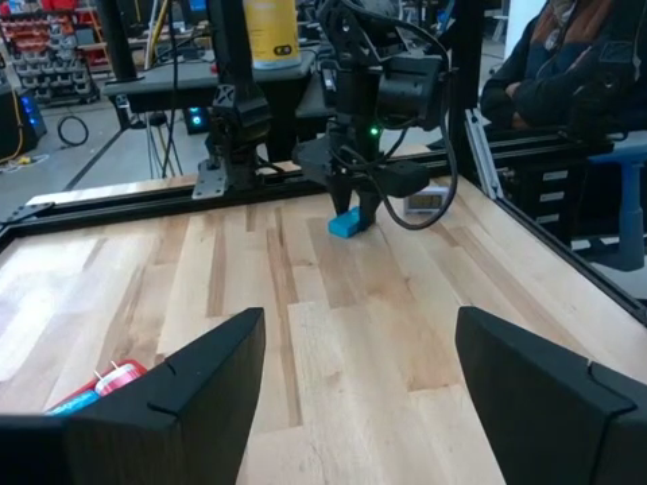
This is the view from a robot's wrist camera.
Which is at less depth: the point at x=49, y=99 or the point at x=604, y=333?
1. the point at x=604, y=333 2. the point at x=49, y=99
1. the point at x=604, y=333
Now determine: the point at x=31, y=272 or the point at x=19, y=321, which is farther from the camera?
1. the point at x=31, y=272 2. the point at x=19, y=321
1. the point at x=31, y=272
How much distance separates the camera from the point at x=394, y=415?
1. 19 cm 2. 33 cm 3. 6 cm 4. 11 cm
2. 33 cm
